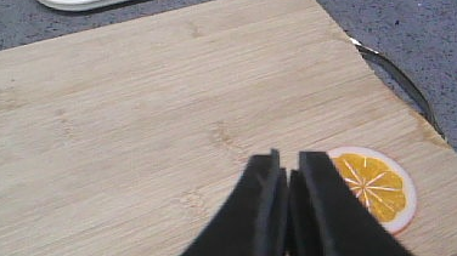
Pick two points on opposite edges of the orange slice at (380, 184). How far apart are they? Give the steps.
Physical size ≈ 5.2 cm
Edges: (347, 147), (411, 218)
Size in the image = √((411 − 347)² + (218 − 147)²) = 96 px
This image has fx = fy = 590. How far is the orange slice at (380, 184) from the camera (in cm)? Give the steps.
Distance from the camera = focal length × physical size ÷ size in the image = 590 × 5.2 ÷ 96 = 32.0 cm
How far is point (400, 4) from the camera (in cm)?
48.2
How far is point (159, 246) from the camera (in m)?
0.285
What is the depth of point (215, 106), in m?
0.358
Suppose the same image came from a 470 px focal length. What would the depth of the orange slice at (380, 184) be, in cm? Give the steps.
Distance from the camera = focal length × physical size ÷ size in the image = 470 × 5.2 ÷ 96 = 25.5 cm
